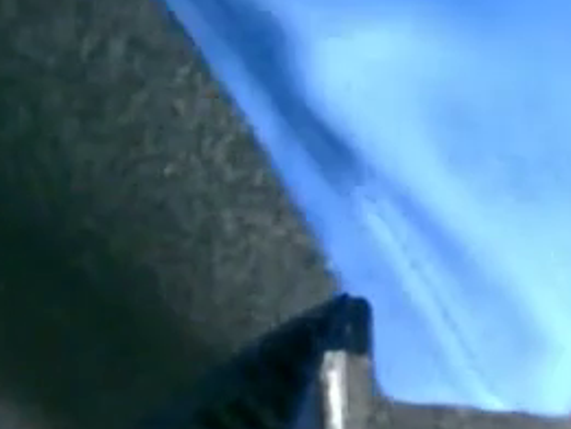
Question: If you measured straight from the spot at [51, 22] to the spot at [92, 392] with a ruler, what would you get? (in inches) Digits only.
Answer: 2.9

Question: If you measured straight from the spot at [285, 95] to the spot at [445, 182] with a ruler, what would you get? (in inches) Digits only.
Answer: 1.1

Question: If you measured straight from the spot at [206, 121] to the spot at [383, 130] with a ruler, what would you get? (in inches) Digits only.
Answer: 1.1

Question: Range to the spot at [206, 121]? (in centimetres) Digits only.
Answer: 15.5

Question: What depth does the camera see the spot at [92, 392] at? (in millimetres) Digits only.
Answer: 190

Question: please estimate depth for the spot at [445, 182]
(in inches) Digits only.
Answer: 5.8

